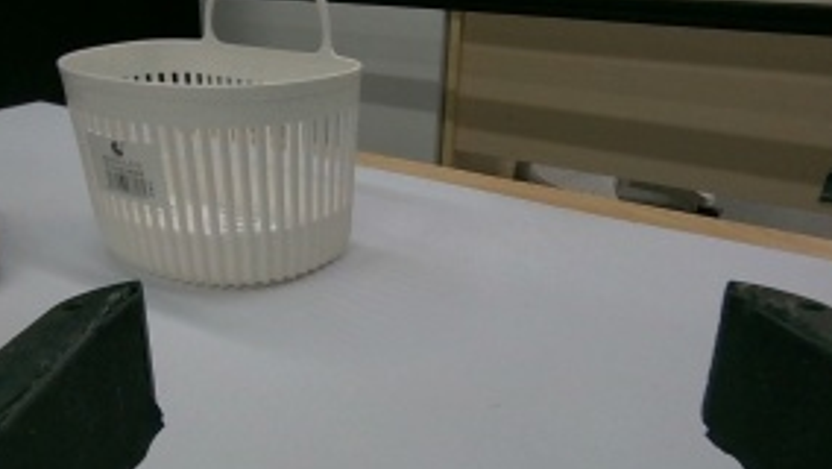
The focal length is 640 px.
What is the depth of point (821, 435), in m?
0.08
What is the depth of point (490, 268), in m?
0.35
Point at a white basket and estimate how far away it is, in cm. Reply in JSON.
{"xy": [215, 121], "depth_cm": 27.7}
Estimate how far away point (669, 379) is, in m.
0.26
